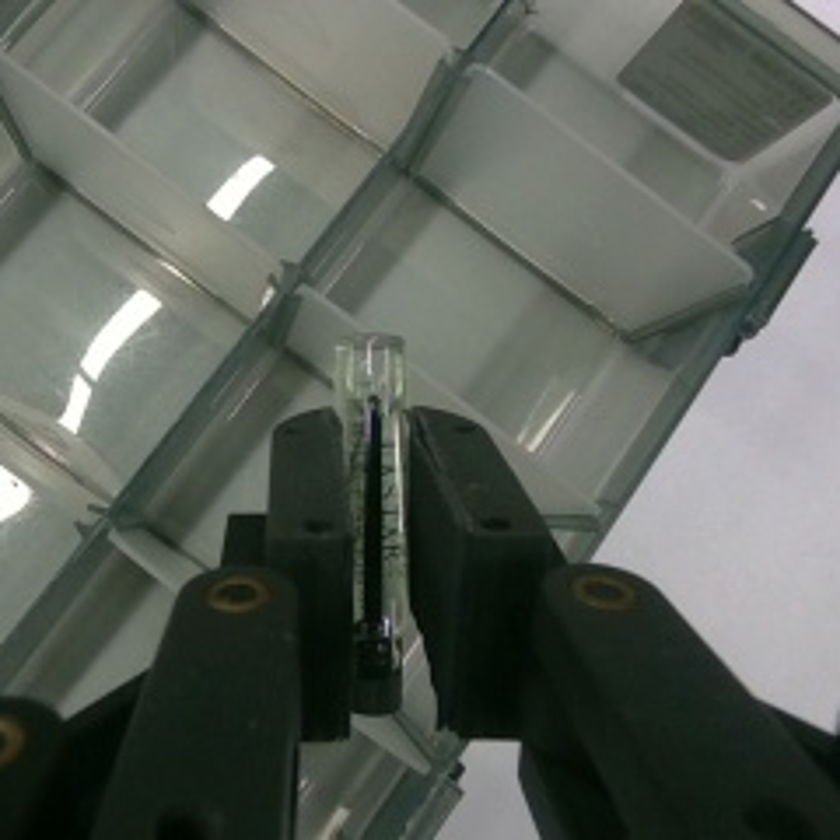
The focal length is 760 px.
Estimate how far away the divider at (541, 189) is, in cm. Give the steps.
True span ≈ 5.7 cm
Endpoints: (450, 121), (696, 307)
Span in pixels = sqrt((696 - 450)^2 + (307 - 121)^2) = 308 px
Distance = focal length * true span / span in pixels = 760 * 5.7 / 308 = 14.1 cm
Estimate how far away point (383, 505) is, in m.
0.09
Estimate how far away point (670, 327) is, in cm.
15.1
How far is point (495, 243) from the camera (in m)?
0.17
